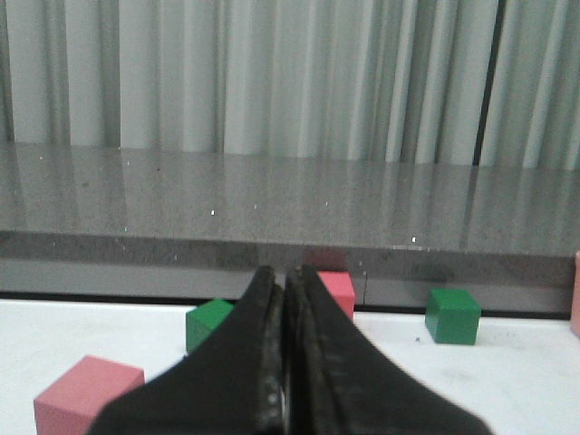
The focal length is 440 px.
**Figure out the depth difference between the surface at 317,64 and the closer surface at 70,209
(Unit: m)**
0.467 meters

**For this image, is the surface at 122,142 less than 2 meters away from the camera? Answer yes or no.**
Yes

**Give me the depth of the surface at 16,111. (Unit: m)**
1.138 meters

**Quick one: the surface at 201,92 or the surface at 298,343, which is farther out from the camera?**
The surface at 201,92

**From this vantage point, how far off is the surface at 503,364? (Unit: m)**
0.505 meters

**how far away is the surface at 201,92 from the surface at 503,364
(Unit: m)**
0.922 meters

